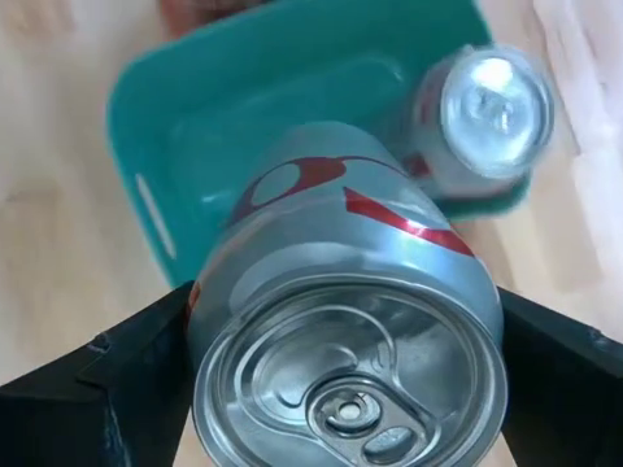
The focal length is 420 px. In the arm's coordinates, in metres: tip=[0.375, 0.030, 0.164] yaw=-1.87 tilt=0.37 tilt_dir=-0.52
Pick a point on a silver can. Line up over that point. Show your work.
Silver can: pixel (344, 326)
Spot straight below the gripper: (345, 304)
Gap right in the picture: about -0.008 m
Gap up in the picture: about 0.004 m
Picture right, in the arm's axes = (cos(yaw), sin(yaw)) = (cos(-1.87), sin(-1.87)) = (-0.295, -0.956)
Picture up, in the arm's axes = (-sin(yaw), cos(yaw)) = (0.956, -0.295)
Move = gap right * picture right + gap up * picture up = -0.008 * (-0.295, -0.956) + 0.004 * (0.956, -0.295) = (0.006, 0.006) m
Target = tip + move = (0.375, 0.030) + (0.006, 0.006) = (0.381, 0.036) m
Distance to move = sqrt(0.006^2 + 0.006^2) = 0.008 m
Already lined up (within 0.02 m)? 0.008 < 0.02, so yes
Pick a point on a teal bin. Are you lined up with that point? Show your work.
Teal bin: pixel (216, 118)
Spot straight below the gripper: (345, 304)
Gap right in the picture: about -0.055 m
Gap up in the picture: about 0.093 m
Picture right, in the arm's axes = (cos(yaw), sin(yaw)) = (cos(-1.87), sin(-1.87)) = (-0.295, -0.956)
Picture up, in the arm's axes = (-sin(yaw), cos(yaw)) = (0.956, -0.295)
Move = gap right * picture right + gap up * picture up = -0.055 * (-0.295, -0.956) + 0.093 * (0.956, -0.295) = (0.105, 0.025) m
Target = tip + move = (0.375, 0.030) + (0.105, 0.025) = (0.480, 0.055) m
Distance to move = sqrt(0.105^2 + 0.025^2) = 0.108 m
Lined up (within 0.02 m)? 0.108 >= 0.02, so no
